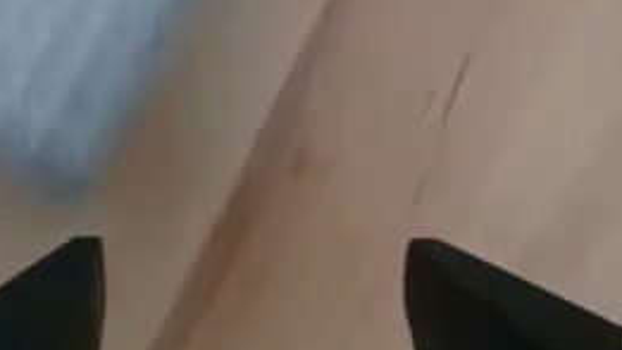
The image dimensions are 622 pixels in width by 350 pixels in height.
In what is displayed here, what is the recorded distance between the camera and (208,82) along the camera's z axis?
0.467 feet

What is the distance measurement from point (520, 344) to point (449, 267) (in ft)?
0.058

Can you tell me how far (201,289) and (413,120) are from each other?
0.053m

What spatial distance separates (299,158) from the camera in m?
0.148

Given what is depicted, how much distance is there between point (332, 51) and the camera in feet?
0.491

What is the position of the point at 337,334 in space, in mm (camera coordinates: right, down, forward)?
(4, 31, 152)

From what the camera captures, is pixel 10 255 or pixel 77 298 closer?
pixel 77 298

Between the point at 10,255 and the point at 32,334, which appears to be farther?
the point at 10,255

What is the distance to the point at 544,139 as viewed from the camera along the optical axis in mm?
165

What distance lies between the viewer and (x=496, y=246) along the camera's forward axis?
162 millimetres

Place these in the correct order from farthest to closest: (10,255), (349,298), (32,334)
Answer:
(349,298) → (10,255) → (32,334)

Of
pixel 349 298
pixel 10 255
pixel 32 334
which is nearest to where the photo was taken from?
pixel 32 334

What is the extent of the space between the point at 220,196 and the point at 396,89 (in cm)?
4.1

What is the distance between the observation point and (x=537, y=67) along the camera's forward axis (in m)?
0.164

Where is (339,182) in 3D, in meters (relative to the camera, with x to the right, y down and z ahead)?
(0.005, 0.001, 0.151)

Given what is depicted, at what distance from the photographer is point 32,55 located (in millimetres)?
132

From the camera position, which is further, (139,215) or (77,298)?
(139,215)

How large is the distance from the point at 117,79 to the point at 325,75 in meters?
0.040

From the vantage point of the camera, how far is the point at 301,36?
0.485 feet

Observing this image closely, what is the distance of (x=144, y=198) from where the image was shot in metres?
0.139

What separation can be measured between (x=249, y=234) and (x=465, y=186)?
0.045 metres

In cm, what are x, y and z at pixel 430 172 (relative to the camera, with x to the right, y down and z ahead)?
(2.3, -0.1, 15.7)

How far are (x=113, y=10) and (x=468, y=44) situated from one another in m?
0.070
